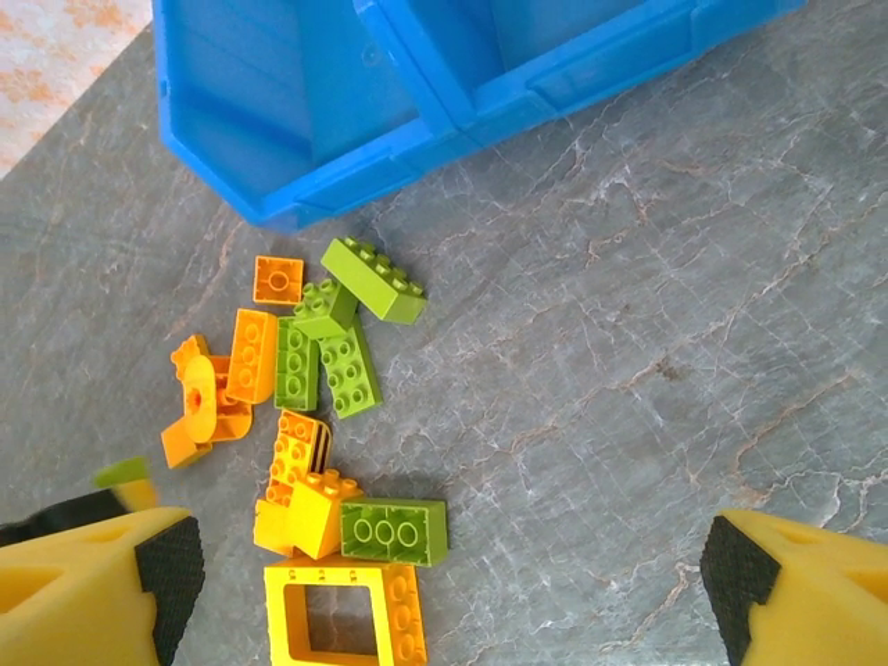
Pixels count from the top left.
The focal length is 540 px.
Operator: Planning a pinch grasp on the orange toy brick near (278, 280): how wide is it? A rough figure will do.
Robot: 3 cm.
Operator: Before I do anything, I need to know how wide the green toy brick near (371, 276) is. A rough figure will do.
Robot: 3 cm.
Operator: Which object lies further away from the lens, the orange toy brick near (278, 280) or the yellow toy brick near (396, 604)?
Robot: The orange toy brick.
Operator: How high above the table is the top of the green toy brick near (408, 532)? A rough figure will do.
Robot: 2 cm.
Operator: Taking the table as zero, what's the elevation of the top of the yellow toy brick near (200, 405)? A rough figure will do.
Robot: 3 cm.
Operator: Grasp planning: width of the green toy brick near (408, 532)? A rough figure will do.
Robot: 4 cm.
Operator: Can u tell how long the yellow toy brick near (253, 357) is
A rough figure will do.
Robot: 7 cm.
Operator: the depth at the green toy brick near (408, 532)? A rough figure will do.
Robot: 31 cm.
